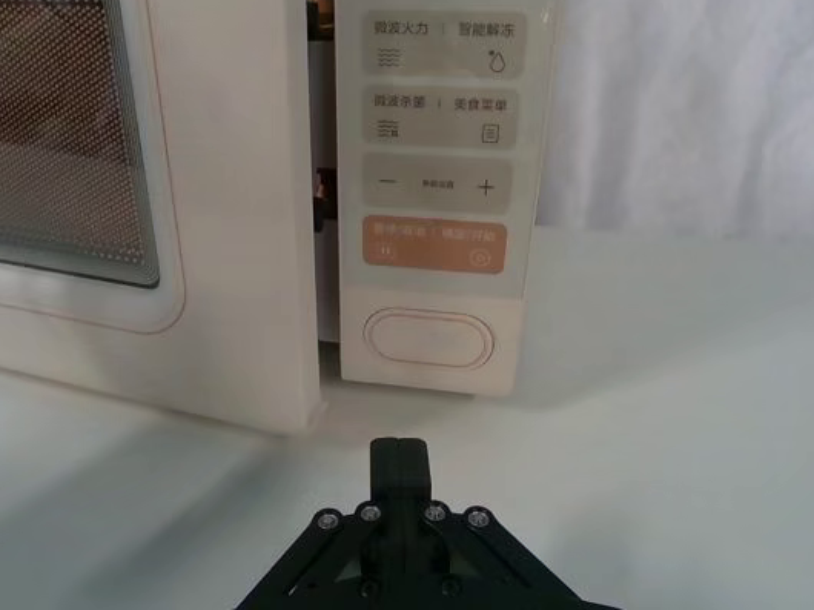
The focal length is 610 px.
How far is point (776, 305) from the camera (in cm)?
38.0
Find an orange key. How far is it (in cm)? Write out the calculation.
Position in the image: (438, 246)
Endpoints: (363, 240), (506, 249)
Apparent size = sqrt((506 - 363)**2 + (249 - 240)**2) = 143 px
Real size ~ 5.8 cm
Distance = focal length * real size / apparent size = 610 * 5.8 / 143 = 24.7 cm
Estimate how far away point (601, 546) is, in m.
0.223
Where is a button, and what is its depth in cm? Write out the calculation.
Position in the image: (429, 338)
Endpoints: (364, 331), (494, 344)
Apparent size = sqrt((494 - 364)**2 + (344 - 331)**2) = 131 px
Real size ~ 5.7 cm
Distance = focal length * real size / apparent size = 610 * 5.7 / 131 = 26.5 cm
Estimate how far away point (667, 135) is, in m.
0.516
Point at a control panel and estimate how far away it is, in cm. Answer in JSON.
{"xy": [438, 103], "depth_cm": 22.4}
